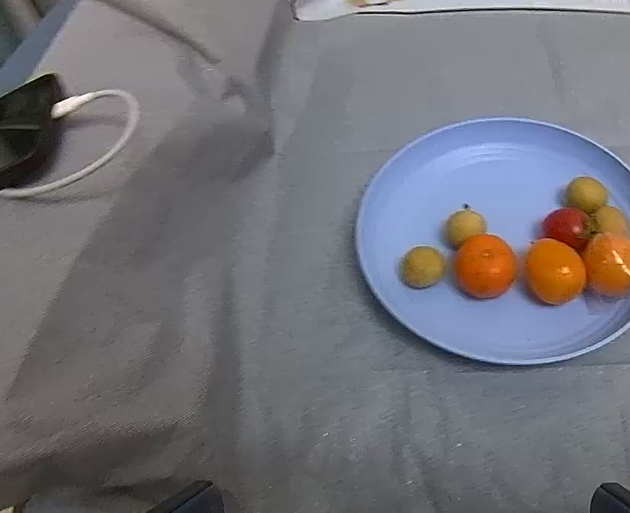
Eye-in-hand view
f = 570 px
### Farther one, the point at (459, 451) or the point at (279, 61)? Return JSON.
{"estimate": "point at (279, 61)"}

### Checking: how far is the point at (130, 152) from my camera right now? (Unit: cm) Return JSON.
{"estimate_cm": 30}

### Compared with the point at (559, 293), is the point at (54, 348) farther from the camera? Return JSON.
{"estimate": false}

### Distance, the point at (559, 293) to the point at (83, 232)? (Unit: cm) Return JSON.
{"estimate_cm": 26}

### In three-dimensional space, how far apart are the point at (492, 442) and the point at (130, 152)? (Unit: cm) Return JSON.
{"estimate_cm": 26}

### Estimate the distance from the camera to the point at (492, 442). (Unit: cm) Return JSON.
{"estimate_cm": 28}

